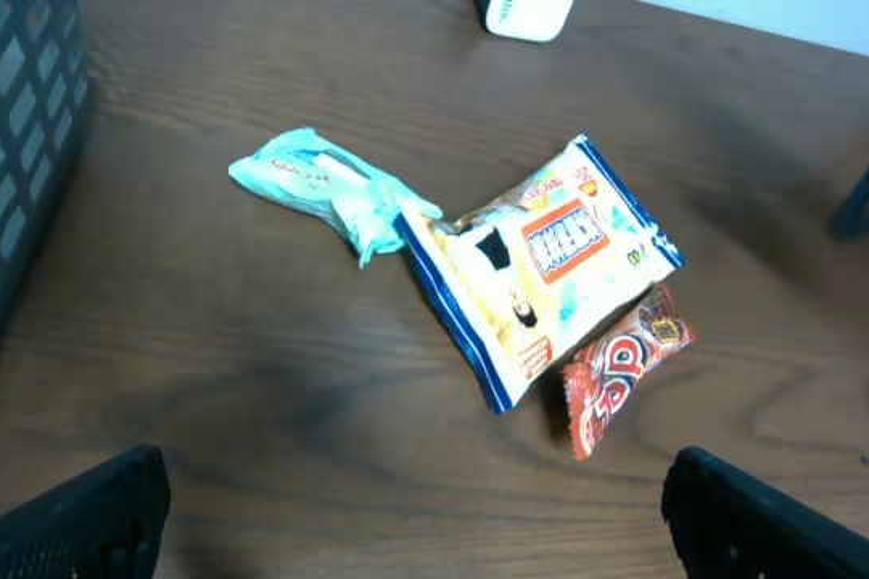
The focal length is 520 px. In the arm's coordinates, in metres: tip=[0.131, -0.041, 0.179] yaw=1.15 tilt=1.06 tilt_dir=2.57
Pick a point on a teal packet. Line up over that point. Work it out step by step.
Teal packet: at (303, 171)
Going straight down, the gripper lands at: (302, 572)
Error right in the image ≈ -0.031 m
Error up in the image ≈ 0.228 m
Image right, in the arm's axes = (cos(yaw), sin(yaw)) = (cos(1.15), sin(1.15)) = (0.408, 0.913)
Image up, in the arm's axes = (-sin(yaw), cos(yaw)) = (-0.913, 0.408)
Move = error right × image right + error up × image up = -0.031 × (0.408, 0.913) + 0.228 × (-0.913, 0.408) = (-0.221, 0.065) m
Target = tip + move = (0.131, -0.041) + (-0.221, 0.065) = (-0.090, 0.024) m
Length of the move = √((-0.221)² + 0.065²) = 0.230 m
Lined up already (within 0.02 m)? 0.230 ≥ 0.02, so no
